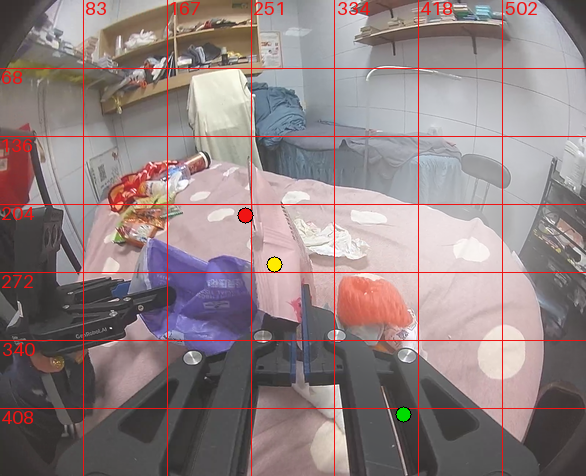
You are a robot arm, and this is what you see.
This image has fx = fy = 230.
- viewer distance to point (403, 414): 4.8 cm
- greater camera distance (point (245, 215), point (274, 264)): Point (245, 215)
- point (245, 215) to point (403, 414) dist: 49.4 cm
